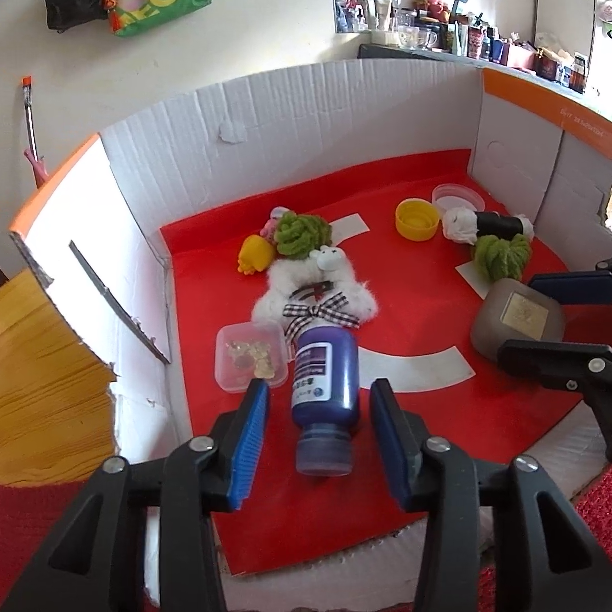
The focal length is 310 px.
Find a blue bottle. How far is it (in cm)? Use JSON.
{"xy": [324, 405], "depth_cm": 10.4}
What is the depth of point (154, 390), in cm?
12.8
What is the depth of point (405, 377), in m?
0.14
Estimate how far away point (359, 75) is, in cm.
15.7
